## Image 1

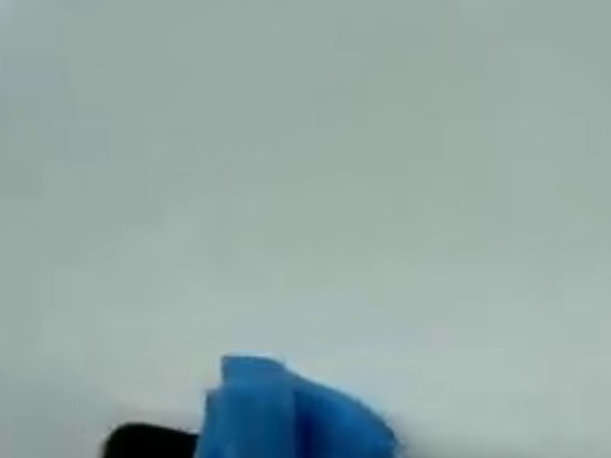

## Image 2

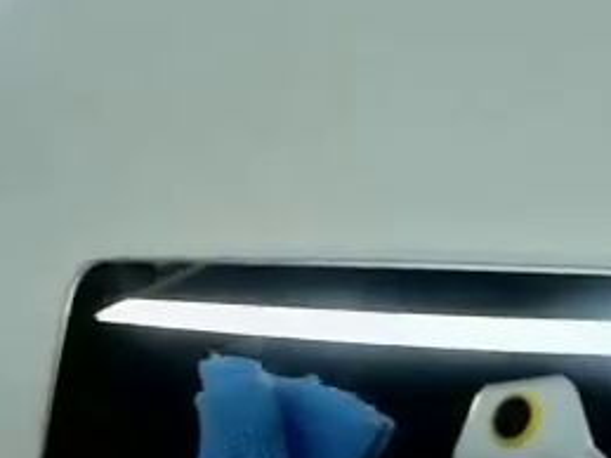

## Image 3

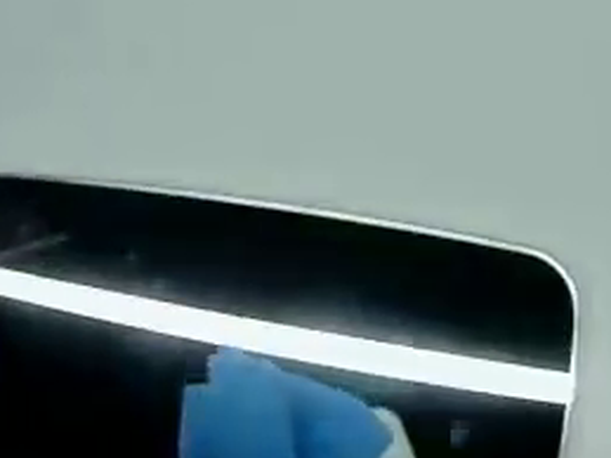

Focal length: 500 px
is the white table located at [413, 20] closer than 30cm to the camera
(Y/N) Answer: Y
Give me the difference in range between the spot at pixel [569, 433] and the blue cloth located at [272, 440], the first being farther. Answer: 2.9cm
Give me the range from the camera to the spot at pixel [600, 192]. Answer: 16.6cm
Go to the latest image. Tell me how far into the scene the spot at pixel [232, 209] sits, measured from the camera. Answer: 16.6cm
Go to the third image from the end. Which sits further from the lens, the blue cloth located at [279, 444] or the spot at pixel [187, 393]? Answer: the spot at pixel [187, 393]
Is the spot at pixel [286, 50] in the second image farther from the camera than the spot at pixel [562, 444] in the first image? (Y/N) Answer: Y
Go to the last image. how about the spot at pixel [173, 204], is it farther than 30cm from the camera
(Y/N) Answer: N
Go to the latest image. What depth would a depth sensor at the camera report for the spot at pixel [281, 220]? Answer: 16.3cm
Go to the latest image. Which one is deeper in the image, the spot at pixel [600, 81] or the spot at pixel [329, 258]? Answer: the spot at pixel [600, 81]
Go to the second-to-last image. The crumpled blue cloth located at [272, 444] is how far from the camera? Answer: 10.4cm
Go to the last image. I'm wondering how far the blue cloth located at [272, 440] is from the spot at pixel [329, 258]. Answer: 6.7cm
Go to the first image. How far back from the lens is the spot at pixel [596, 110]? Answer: 14.6cm
